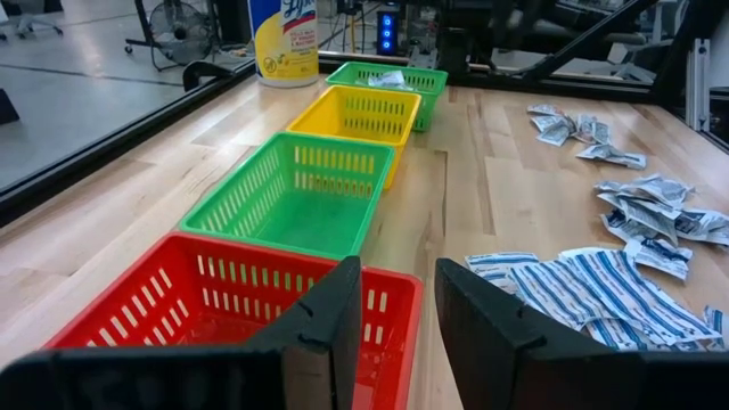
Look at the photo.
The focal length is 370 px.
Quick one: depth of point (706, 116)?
0.574 m

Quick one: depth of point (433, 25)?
0.654 m

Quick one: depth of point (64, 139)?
1.924 m

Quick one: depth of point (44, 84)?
2.516 m

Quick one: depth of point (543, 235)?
0.348 m

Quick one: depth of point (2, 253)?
0.306 m

